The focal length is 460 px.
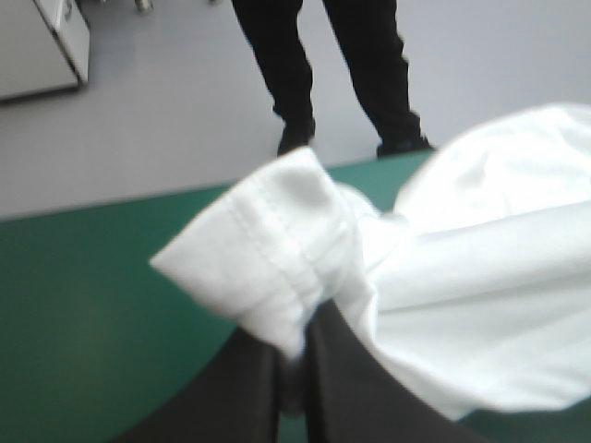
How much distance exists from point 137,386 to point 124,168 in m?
1.441

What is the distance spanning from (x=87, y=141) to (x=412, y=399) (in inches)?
74.02

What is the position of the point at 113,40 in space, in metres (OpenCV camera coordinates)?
(-0.851, -0.758, 2.196)

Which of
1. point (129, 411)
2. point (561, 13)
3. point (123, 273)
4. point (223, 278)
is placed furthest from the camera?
point (561, 13)

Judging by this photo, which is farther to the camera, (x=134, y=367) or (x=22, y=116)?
(x=22, y=116)

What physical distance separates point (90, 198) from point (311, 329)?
163.4 cm

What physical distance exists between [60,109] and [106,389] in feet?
6.021

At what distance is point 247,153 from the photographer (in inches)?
65.47

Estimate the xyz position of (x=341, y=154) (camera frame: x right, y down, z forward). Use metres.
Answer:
(0.172, -0.154, 1.585)

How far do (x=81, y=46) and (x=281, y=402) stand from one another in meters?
2.231

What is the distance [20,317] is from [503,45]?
1969 mm

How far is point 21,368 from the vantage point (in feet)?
1.108

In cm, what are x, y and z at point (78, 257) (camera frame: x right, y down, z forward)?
(-18.5, 5.1, 39.8)

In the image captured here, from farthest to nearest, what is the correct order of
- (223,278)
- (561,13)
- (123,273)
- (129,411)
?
1. (561,13)
2. (123,273)
3. (129,411)
4. (223,278)

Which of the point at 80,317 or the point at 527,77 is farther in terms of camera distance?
the point at 527,77

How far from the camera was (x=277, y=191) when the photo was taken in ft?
0.326

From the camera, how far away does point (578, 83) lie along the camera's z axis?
5.538 feet

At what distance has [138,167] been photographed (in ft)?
5.425

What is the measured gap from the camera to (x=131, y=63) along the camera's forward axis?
2065 mm

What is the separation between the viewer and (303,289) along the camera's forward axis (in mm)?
98

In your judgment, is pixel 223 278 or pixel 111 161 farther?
pixel 111 161

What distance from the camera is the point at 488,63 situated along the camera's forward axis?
1.792 metres

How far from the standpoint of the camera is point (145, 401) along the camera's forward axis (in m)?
0.316
